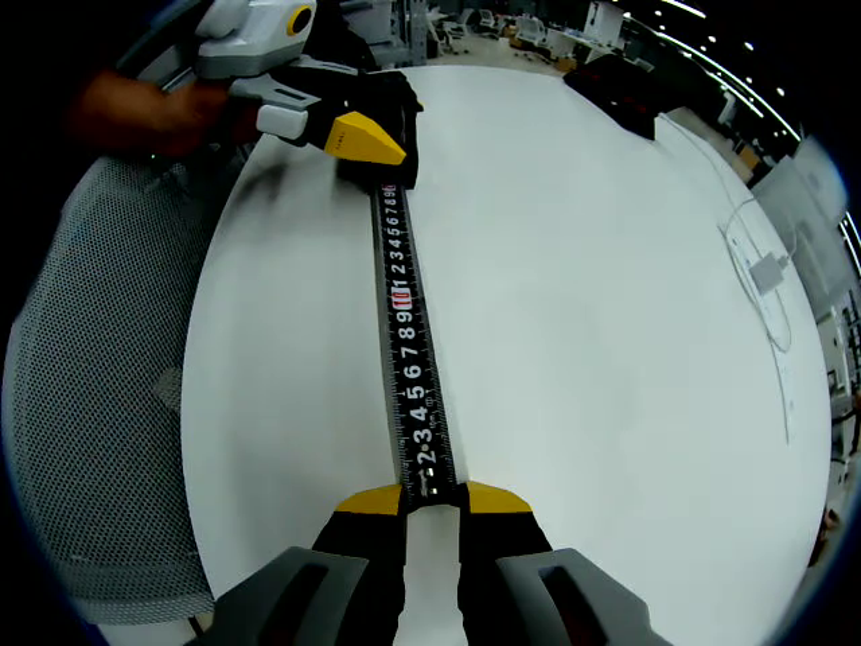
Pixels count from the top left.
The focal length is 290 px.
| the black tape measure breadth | 0.02 metres |
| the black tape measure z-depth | 0.12 metres |
